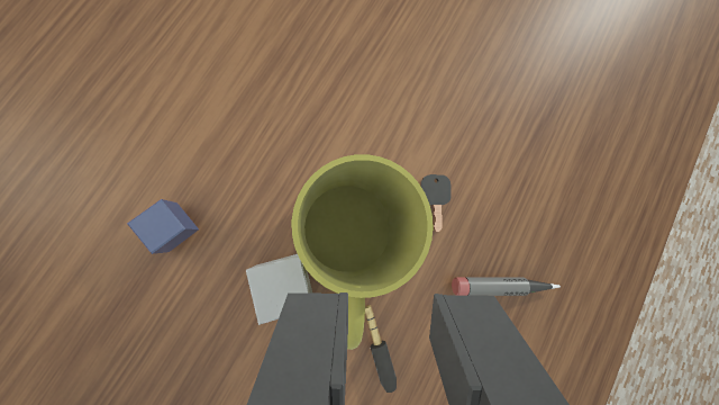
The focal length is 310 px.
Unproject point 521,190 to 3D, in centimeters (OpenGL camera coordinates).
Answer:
(14.3, 1.0, -27.1)

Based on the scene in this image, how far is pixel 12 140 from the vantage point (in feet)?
0.724

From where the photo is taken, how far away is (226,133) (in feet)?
0.792

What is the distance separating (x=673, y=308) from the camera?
3.693ft

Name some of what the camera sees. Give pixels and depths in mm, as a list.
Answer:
- cube (276, 285): 200 mm
- mug (362, 230): 244 mm
- plug (381, 354): 227 mm
- key (437, 195): 257 mm
- marker (498, 286): 243 mm

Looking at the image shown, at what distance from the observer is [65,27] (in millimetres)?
234

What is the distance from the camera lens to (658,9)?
1.029 feet

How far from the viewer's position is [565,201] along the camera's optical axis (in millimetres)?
276

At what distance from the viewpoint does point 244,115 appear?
245 millimetres

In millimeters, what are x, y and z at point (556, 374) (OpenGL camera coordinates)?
(165, -144, -257)

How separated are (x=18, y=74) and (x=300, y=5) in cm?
21.7

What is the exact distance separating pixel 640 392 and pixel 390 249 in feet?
4.680

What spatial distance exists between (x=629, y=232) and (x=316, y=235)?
0.934 ft

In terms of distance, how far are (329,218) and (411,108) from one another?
11.9 centimetres

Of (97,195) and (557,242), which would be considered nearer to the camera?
(97,195)

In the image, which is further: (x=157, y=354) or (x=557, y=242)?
(x=557, y=242)

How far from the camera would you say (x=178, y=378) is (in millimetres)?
219

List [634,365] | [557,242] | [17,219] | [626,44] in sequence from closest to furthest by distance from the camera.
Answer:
1. [17,219]
2. [557,242]
3. [626,44]
4. [634,365]
